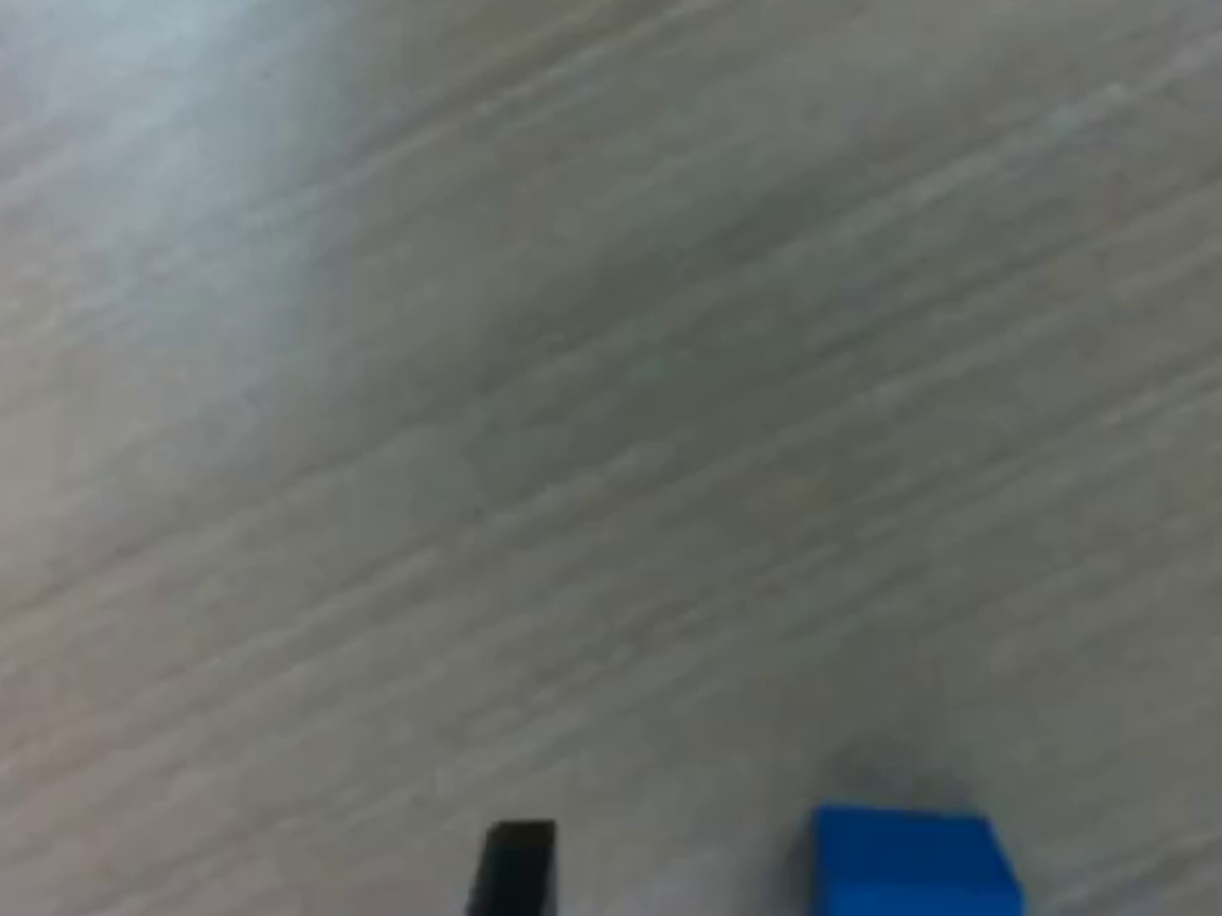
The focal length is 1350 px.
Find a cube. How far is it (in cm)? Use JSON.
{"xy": [888, 861], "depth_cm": 18.4}
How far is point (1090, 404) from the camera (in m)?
0.194
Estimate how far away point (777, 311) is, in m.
0.194
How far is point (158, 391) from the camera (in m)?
0.198
